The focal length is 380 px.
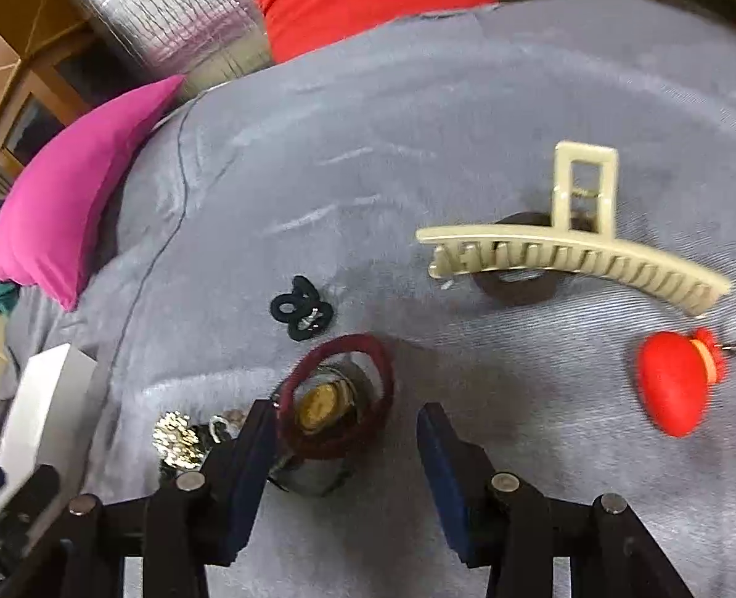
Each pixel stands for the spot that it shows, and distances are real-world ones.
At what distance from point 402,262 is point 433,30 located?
38.1 cm

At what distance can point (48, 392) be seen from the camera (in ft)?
0.878

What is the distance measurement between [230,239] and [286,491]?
0.222 metres

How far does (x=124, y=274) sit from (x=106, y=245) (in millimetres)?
134

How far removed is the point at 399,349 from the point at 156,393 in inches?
7.57

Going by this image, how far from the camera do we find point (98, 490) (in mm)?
220

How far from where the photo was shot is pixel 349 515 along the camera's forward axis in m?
0.135

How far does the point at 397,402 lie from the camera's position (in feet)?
0.504

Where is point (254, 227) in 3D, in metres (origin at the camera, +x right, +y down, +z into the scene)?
(-0.092, -0.059, 0.297)

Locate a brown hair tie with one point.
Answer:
(518, 286)

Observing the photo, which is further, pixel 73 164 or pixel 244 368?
pixel 73 164

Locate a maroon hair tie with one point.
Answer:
(336,401)

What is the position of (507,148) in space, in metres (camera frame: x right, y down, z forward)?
(0.088, -0.094, 0.212)

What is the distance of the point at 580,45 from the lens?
23.5 centimetres

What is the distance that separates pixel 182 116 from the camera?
47.6 centimetres

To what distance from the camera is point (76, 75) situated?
1.955 ft

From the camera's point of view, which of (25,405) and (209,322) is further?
(25,405)

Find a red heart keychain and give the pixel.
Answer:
(675, 379)

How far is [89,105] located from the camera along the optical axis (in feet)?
2.122

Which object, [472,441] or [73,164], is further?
[73,164]
